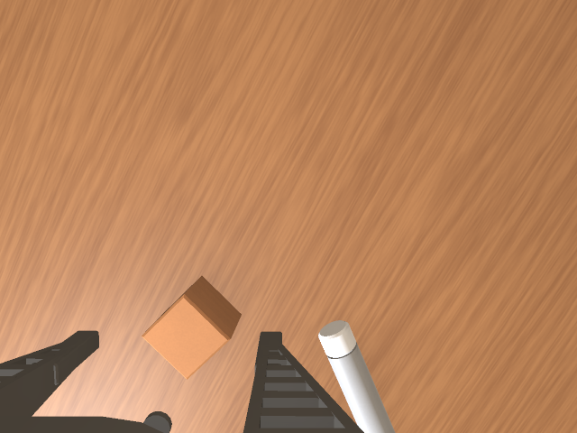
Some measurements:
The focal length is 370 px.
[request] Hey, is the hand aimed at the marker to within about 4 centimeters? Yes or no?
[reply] no
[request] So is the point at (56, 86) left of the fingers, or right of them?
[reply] Left, as far as I can tell.
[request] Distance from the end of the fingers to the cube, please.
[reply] Close to 0.7 centimeters.
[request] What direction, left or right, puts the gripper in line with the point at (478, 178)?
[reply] It's right for the point at (478, 178).
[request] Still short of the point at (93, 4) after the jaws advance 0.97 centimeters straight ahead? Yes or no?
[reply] yes
